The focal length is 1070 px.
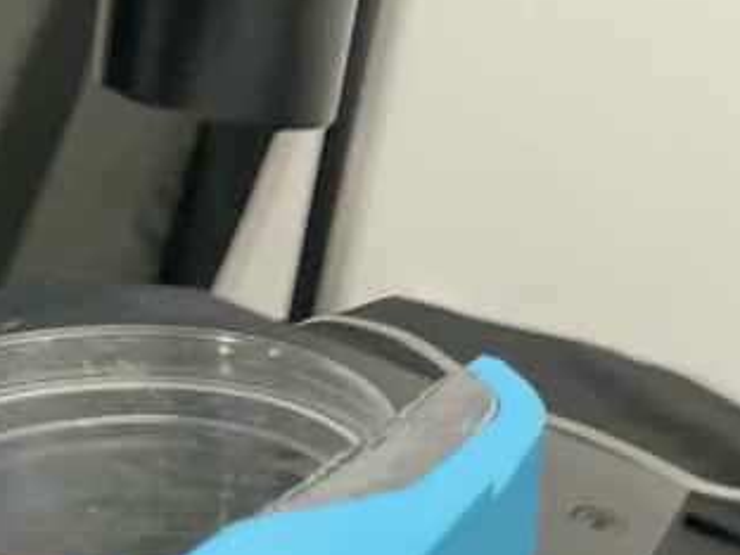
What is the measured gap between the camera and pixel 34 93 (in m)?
0.892

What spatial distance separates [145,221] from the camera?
3.184 ft

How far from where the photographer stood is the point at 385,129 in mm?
944

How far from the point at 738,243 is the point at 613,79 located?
16.3 cm

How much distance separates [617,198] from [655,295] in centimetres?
8.5

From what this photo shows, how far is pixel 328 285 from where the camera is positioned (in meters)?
0.974

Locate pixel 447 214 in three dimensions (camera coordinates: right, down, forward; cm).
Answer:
(6.7, -5.5, 93.0)

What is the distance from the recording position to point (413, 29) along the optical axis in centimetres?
91.5

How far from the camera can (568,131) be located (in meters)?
0.865

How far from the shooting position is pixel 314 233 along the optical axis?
961mm

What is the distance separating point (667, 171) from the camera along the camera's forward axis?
0.831 meters

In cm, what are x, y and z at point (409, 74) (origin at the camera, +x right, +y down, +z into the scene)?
(3.4, -17.5, 92.4)

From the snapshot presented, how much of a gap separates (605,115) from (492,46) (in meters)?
0.113

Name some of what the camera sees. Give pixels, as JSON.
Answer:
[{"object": "petri dish", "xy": [74, 485]}]
